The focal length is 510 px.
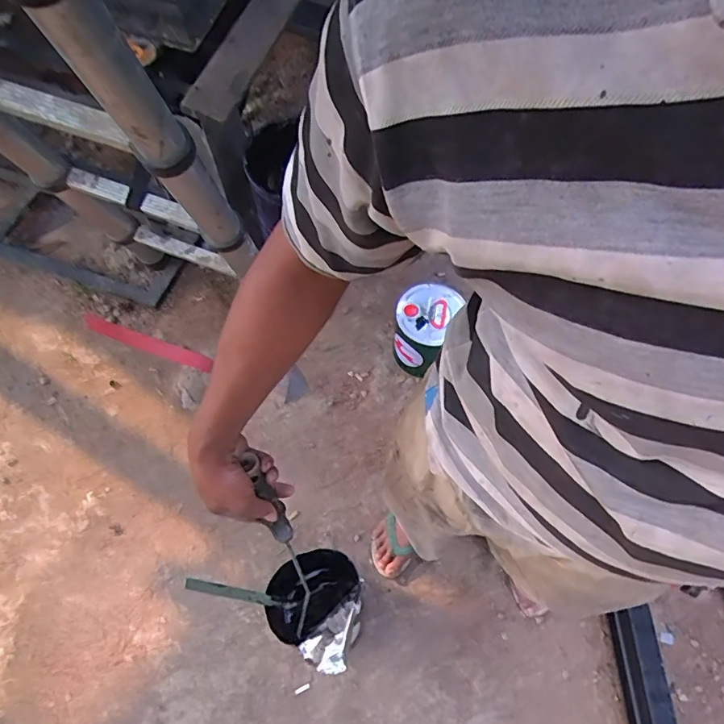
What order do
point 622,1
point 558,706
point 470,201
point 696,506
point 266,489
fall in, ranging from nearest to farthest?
point 622,1 → point 470,201 → point 696,506 → point 266,489 → point 558,706

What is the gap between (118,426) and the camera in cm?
137.4

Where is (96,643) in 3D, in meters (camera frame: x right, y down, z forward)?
(-0.602, 0.638, 1.161)

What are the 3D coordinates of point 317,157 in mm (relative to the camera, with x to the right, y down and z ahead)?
(-22, -101, 254)

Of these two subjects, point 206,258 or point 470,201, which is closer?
point 470,201

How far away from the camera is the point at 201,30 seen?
108.5 cm

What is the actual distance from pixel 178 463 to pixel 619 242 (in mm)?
1327

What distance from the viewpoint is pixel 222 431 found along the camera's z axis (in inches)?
20.13

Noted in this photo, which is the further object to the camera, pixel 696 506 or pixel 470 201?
pixel 696 506

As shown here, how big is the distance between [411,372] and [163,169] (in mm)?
896

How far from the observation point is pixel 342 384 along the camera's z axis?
4.813 ft

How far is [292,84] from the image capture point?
2151 millimetres

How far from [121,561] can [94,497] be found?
0.179 meters

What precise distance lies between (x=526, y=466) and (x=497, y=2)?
0.918 feet

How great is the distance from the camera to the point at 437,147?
0.190 metres

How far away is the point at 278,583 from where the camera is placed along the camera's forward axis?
1032 millimetres

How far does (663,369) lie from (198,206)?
817mm

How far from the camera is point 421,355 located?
135.2cm

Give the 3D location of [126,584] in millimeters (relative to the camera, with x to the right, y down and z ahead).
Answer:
(-556, 528, 1213)

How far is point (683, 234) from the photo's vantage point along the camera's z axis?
15.9cm

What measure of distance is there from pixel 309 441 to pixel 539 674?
0.759 meters

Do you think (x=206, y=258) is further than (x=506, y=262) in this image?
Yes

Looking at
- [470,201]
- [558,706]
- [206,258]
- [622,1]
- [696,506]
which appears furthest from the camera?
[206,258]
